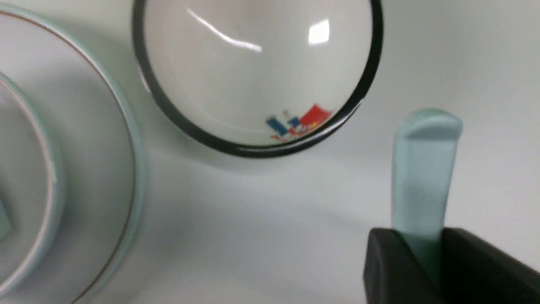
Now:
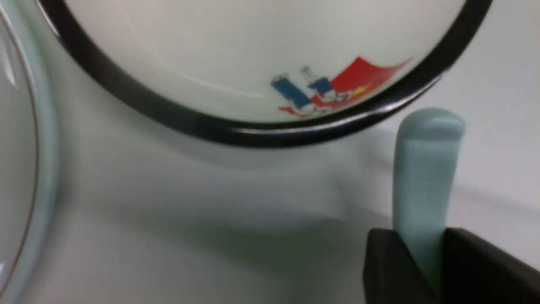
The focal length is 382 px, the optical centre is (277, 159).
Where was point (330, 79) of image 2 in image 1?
[299, 118]
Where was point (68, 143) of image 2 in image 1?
[146, 161]
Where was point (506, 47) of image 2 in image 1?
[408, 94]
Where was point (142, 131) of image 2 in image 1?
[190, 152]
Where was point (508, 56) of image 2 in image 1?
[409, 100]
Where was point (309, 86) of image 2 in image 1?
[287, 122]
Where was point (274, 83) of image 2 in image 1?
[267, 121]
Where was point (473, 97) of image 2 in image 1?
[388, 125]
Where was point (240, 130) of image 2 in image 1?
[248, 149]
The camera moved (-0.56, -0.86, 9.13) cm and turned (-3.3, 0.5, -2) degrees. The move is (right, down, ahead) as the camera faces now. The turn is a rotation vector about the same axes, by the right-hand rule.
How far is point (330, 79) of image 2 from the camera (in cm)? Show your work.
Match in image 1: (299, 118)
Lens distortion: small
With the camera's turn undone = (299, 118) rotated by (3.3, -0.5, 2) degrees = (298, 96)
Shift in x = 298 - 330 = -32 px
Pixels from centre = 298 - 277 = 21 px
Depth = (focal length × move right - pixels from centre × move ahead) / shift = (382 × (-0.56) - 21 × 9.13) / (-32) = (-213.92 - 191.73) / (-32) = -405.65 / (-32) = 12.7 cm
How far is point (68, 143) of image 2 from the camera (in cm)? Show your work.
Match in image 1: (146, 161)
Lens distortion: small
With the camera's turn undone = (146, 161) rotated by (3.3, -0.5, 2) degrees = (142, 134)
Shift in x = 142 - 68 = 74 px
Pixels from centre = 142 - 277 = -135 px
Depth = (focal length × move right - pixels from centre × move ahead) / shift = (382 × (-0.56) - (-135) × 9.13) / 74 = (-213.92 - (-1232.55)) / 74 = 1018.63 / 74 = 13.8 cm
